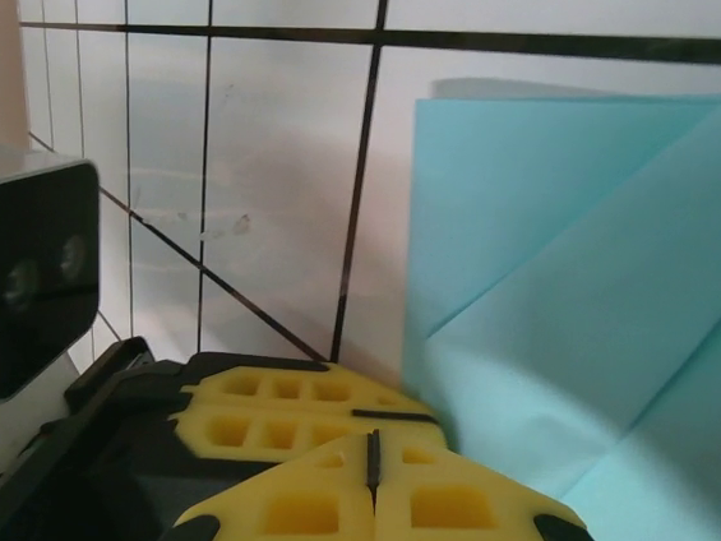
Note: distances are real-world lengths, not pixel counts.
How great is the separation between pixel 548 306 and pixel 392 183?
0.05m

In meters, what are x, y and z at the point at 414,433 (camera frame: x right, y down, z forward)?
(0.013, 0.039, 0.120)

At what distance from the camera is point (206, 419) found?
11.8 cm

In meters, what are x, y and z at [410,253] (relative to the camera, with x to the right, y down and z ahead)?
(0.013, -0.005, 0.133)

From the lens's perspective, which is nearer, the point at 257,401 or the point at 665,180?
the point at 665,180

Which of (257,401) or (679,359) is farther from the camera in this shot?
(257,401)

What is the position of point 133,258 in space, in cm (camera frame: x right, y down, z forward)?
(-13.9, -0.7, 30.7)

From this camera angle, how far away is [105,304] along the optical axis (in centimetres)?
37.3

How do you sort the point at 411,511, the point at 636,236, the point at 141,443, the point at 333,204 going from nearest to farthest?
the point at 411,511
the point at 636,236
the point at 141,443
the point at 333,204

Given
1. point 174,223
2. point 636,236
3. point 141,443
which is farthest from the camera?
point 174,223

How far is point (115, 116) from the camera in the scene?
0.984 feet

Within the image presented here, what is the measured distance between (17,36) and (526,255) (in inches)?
22.98

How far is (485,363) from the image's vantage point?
0.12 metres

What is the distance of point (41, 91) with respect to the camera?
0.44 m

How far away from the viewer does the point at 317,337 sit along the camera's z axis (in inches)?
6.71

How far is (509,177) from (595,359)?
41 millimetres

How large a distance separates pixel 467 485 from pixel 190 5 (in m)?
0.22

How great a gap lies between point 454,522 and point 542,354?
0.155 ft

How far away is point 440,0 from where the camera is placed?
0.380 ft

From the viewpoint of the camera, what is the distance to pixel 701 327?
8.4cm

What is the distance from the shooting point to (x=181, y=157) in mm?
235

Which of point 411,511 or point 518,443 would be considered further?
point 518,443

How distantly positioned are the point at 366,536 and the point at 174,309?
0.23 m
